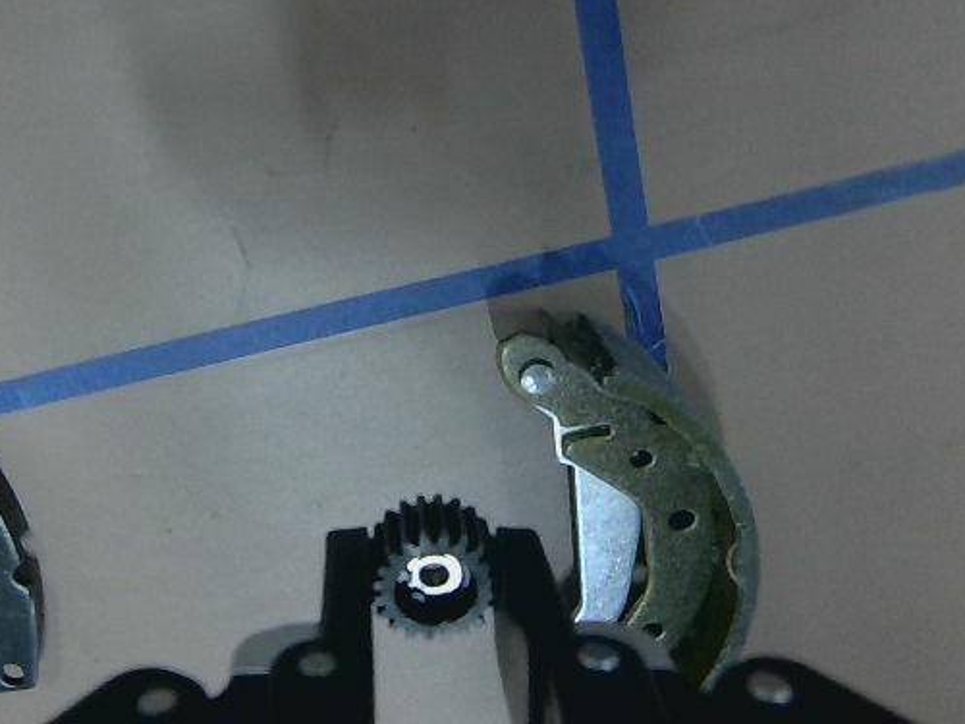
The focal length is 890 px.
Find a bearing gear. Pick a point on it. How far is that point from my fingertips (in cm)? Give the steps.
Where the fingertips would meet: at (431, 585), depth ≈ 16.0 cm
Bearing gear: at (431, 545), depth ≈ 15.2 cm
Ahead = object depth − fingertip depth = 15.2 − 16.0 = -0.8 cm
Right of the fingertips ≈ -0.1 cm
Down from the fingertips ≈ -1.0 cm
Straight-line distance = √(ahead² + right² + down²) = √((-0.8)² + (-0.1)² + (-1.0)²) = 1.3 cm
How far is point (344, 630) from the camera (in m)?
0.122
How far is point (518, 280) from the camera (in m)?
0.241
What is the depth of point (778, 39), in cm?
22.0
